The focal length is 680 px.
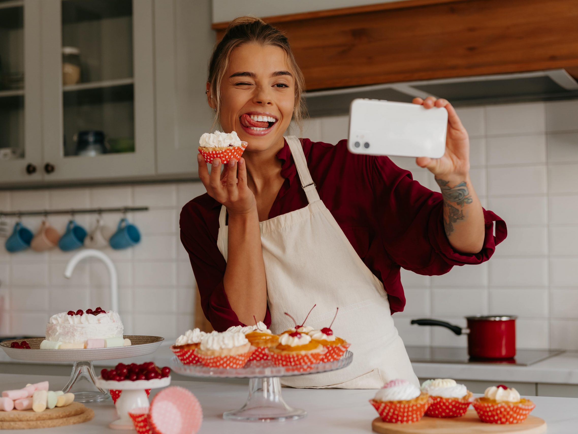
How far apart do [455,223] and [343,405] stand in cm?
35

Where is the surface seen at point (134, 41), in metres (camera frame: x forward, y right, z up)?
(2.58, -0.59, 0.67)

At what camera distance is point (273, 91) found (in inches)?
55.7

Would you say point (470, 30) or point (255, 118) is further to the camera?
point (470, 30)

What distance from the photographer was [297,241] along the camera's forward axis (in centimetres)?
142

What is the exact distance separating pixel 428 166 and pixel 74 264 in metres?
1.97

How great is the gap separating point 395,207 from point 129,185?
1.83 m

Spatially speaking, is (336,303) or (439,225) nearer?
(439,225)

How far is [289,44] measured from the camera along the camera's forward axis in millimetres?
1608

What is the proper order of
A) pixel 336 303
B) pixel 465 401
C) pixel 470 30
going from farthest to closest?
1. pixel 470 30
2. pixel 336 303
3. pixel 465 401

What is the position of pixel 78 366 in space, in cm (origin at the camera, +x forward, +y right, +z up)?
(126, -39, -28)

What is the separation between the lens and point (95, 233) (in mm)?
2947

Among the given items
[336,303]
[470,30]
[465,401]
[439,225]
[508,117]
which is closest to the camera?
[465,401]

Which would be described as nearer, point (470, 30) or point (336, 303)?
point (336, 303)

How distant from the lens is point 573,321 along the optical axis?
232cm

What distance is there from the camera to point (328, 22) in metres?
2.14

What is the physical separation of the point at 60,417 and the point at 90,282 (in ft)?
6.56

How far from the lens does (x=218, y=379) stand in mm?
2217

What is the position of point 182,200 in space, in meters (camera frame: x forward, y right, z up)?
(2.82, -0.44, 0.07)

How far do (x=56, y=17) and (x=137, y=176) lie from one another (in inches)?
30.3

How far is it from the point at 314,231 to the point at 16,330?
6.97 ft

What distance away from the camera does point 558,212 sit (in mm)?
2342

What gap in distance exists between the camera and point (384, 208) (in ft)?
4.47
